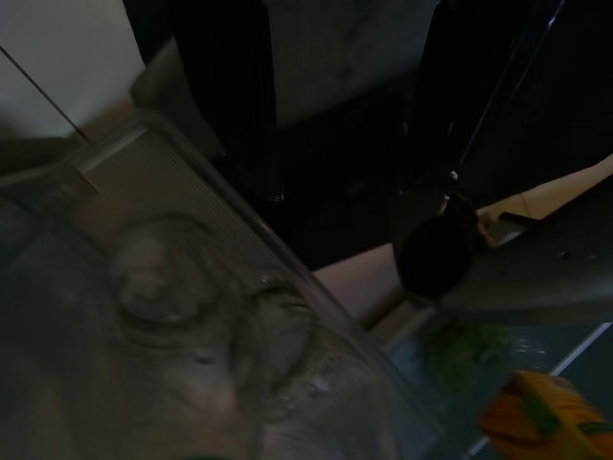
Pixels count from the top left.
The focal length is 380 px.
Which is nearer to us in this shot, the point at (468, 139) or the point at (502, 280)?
The point at (468, 139), I think.
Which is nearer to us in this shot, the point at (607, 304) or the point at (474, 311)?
The point at (607, 304), I think.
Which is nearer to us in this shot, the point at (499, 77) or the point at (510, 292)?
The point at (499, 77), I think.
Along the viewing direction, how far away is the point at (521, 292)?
That's 28.2 cm.
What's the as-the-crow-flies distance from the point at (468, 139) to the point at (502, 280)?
They're about 25.4 cm apart.
